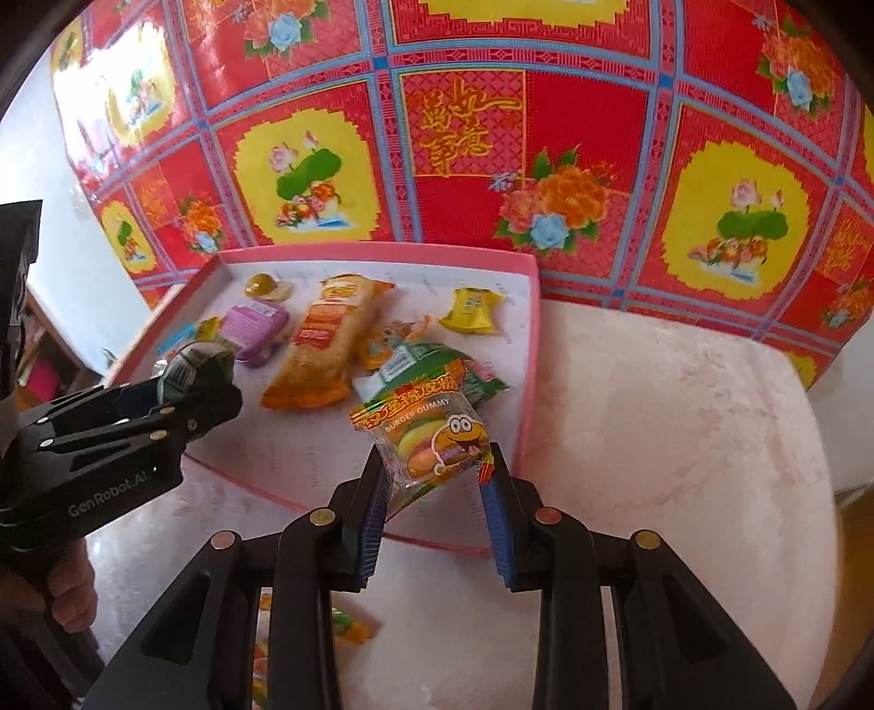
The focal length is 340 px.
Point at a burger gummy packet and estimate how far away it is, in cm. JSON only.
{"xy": [429, 432], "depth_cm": 10.8}
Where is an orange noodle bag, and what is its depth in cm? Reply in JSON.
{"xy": [314, 378], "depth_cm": 16.8}
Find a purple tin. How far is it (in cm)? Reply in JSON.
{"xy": [253, 324], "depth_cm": 19.5}
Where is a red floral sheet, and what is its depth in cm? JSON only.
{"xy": [681, 159], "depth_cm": 11.8}
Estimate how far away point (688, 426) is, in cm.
14.3
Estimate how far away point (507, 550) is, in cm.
7.0
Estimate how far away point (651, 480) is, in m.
0.130
